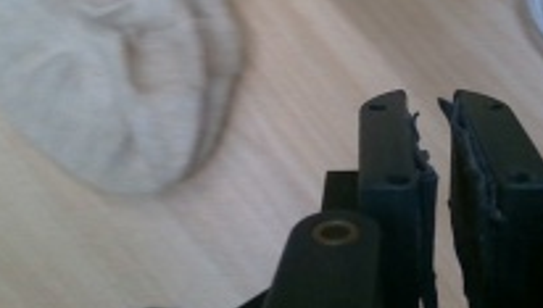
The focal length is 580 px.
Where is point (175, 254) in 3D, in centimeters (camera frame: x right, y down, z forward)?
(-3.1, 3.3, 20.6)

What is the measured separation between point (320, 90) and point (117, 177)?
0.245 ft

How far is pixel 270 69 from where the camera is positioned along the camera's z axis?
19.5 cm

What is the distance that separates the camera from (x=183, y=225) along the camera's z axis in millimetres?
204

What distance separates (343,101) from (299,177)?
0.030m

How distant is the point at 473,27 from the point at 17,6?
15.6 centimetres

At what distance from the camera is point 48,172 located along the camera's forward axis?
0.213 metres

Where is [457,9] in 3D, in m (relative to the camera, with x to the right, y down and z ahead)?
(0.062, -0.048, 0.181)

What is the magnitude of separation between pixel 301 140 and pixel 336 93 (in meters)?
0.020

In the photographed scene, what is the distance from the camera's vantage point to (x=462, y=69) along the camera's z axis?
0.182 meters

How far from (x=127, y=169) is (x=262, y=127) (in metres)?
0.048

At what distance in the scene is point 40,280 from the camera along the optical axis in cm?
21.6

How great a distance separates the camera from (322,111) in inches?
7.58

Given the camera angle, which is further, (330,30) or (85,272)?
(85,272)

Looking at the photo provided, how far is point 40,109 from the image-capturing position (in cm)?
21.2

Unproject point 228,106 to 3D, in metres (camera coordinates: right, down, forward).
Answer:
(-0.014, -0.016, 0.199)

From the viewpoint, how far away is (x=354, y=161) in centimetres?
19.0

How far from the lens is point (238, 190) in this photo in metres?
0.200

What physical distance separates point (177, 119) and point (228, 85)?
0.067ft
